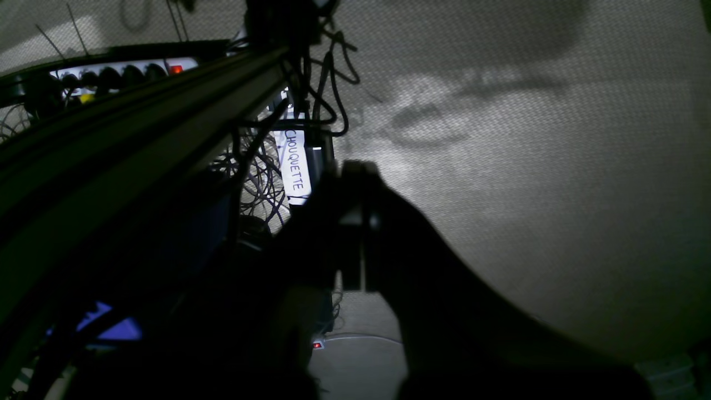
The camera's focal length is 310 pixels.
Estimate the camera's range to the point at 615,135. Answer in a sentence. The distance between the lens and the point at 615,135 is 0.684 m.
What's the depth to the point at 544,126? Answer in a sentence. The point at 544,126 is at a depth of 0.680 m.
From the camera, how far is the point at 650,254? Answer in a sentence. The depth of the point at 650,254 is 0.843 m.
